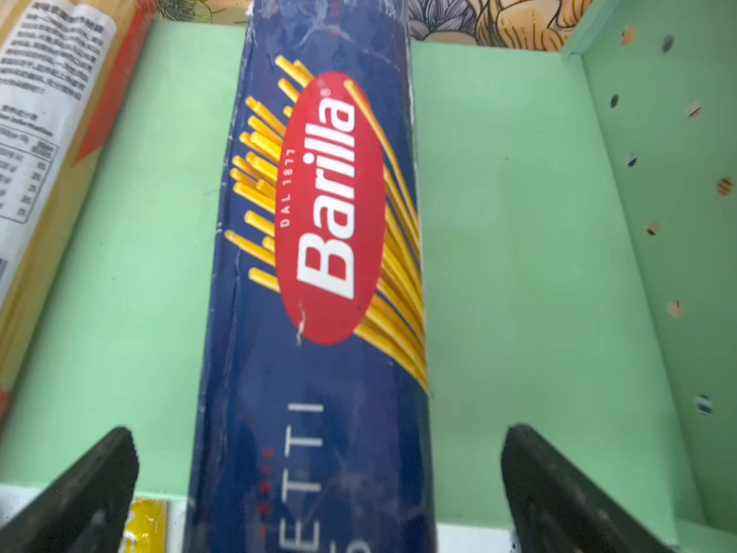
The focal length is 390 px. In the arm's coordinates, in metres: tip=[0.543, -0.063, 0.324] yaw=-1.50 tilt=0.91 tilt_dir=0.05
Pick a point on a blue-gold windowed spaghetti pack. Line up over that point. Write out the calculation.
Blue-gold windowed spaghetti pack: at (313, 442)
Going straight down, the gripper lands at: (315, 448)
Error right in the picture ≈ 0.000 m
Error up in the picture ≈ 0.002 m
Picture right, in the arm's axes = (cos(yaw), sin(yaw)) = (cos(-1.50), sin(-1.50)) = (0.071, -0.997)
Picture up, in the arm's axes = (-sin(yaw), cos(yaw)) = (0.997, 0.071)
Move = error right * picture right + error up * picture up = 0.000 * (0.071, -0.997) + 0.002 * (0.997, 0.071) = (0.002, 0.000) m
Target = tip + move = (0.543, -0.063) + (0.002, 0.000) = (0.545, -0.063) m
Distance to move = sqrt(0.002^2 + 0.000^2) = 0.002 m
Lined up to begin with (within 0.02 m)? 0.002 < 0.02, so yes
